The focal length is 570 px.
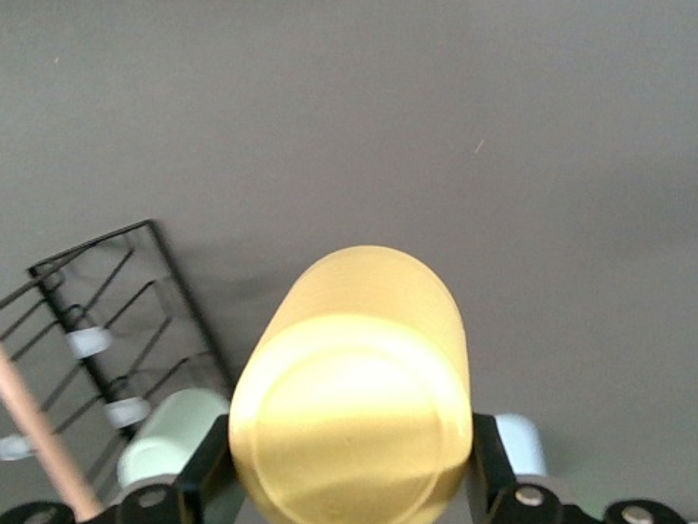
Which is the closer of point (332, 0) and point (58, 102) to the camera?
point (332, 0)

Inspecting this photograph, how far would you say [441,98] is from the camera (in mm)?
498

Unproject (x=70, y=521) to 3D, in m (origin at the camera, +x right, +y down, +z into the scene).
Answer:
(-0.052, 0.049, 0.110)

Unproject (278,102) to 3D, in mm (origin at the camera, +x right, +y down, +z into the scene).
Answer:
(-62, -141, 507)

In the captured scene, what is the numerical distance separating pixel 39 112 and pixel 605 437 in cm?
65.2

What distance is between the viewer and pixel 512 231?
537mm

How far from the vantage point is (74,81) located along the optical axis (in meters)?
0.51

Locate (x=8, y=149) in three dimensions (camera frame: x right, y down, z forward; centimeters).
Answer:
(-31.0, -10.3, 53.3)

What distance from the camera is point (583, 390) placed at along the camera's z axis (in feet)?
1.94

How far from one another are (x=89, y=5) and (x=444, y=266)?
1.276 ft

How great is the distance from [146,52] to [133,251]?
0.18 metres

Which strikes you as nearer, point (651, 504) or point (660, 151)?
point (651, 504)

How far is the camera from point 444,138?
20.08 inches

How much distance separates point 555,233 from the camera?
536 millimetres

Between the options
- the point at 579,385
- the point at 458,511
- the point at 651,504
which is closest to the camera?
the point at 651,504

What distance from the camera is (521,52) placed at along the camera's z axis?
482 mm

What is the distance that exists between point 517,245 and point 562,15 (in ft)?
0.68

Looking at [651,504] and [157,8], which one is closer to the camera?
[651,504]

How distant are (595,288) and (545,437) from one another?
0.587 ft

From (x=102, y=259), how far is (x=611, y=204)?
0.49 meters

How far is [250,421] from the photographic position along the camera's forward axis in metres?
0.14

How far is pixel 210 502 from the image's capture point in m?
0.13

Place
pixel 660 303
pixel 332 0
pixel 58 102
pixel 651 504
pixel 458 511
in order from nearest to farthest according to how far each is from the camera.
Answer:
pixel 651 504 → pixel 332 0 → pixel 58 102 → pixel 660 303 → pixel 458 511
